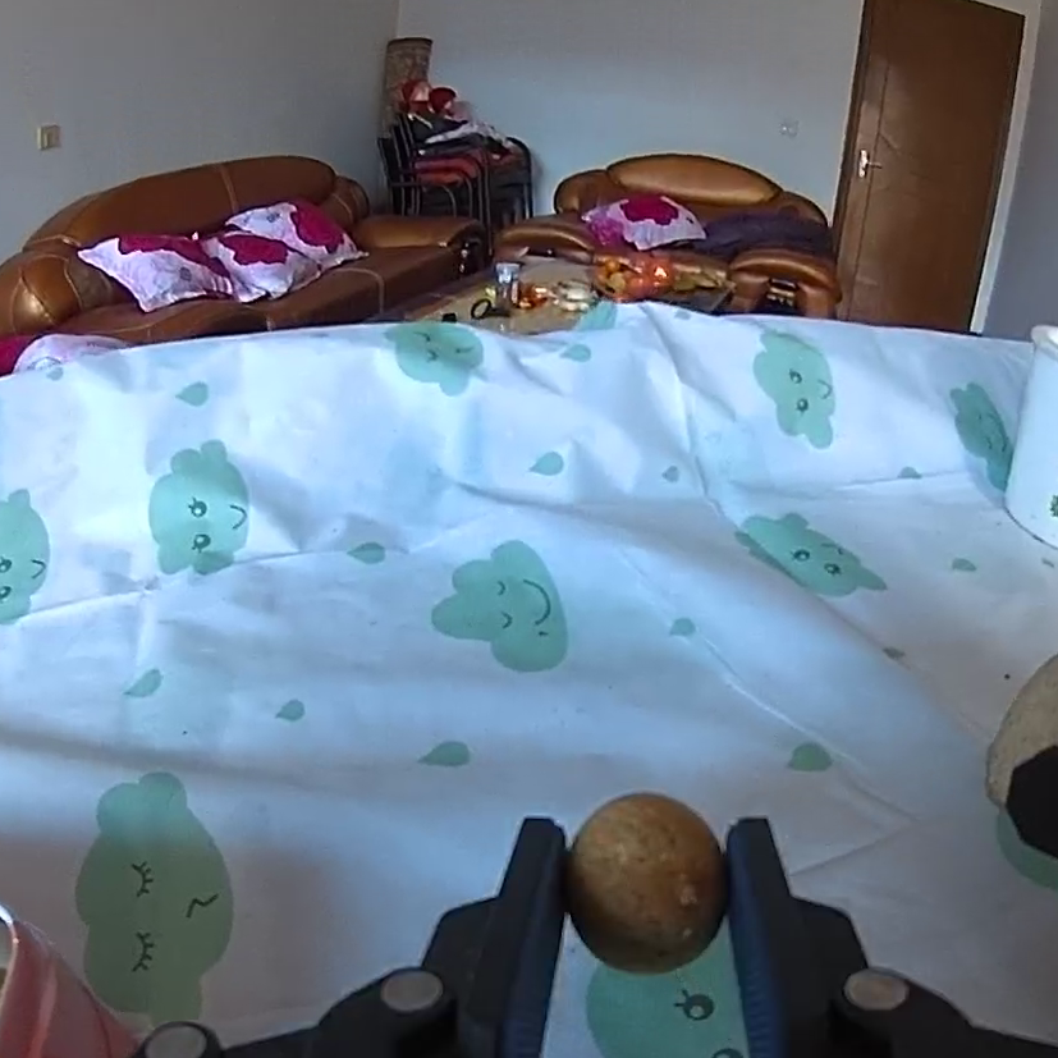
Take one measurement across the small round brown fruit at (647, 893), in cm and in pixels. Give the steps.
Real size ≈ 2.7 cm
Endpoints: (647, 792), (647, 974)
Size in the image = 974 - 792 = 182 px
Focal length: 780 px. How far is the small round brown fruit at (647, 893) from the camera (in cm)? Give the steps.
Depth = focal length · real size / size in the image = 780 · 2.7 / 182 = 11.6 cm
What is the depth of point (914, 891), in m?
0.18
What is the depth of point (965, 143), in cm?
332.5
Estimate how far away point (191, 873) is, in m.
0.16
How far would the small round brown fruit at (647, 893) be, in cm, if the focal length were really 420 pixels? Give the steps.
Depth = focal length · real size / size in the image = 420 · 2.7 / 182 = 6.2 cm
